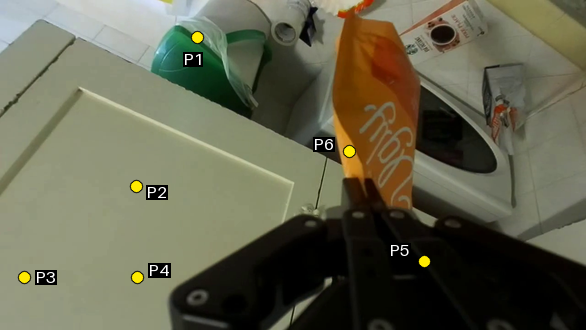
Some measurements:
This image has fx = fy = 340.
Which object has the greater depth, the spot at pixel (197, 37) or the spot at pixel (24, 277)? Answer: the spot at pixel (197, 37)
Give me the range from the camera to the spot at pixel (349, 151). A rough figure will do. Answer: about 17 cm
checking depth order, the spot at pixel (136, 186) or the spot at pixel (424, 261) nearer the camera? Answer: the spot at pixel (424, 261)
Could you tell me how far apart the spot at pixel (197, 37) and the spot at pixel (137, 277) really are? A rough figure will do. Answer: about 39 cm
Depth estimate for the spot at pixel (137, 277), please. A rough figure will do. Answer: about 38 cm
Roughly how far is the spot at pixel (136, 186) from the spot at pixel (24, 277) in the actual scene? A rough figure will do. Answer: about 14 cm
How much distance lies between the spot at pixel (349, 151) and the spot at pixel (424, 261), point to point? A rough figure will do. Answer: about 8 cm
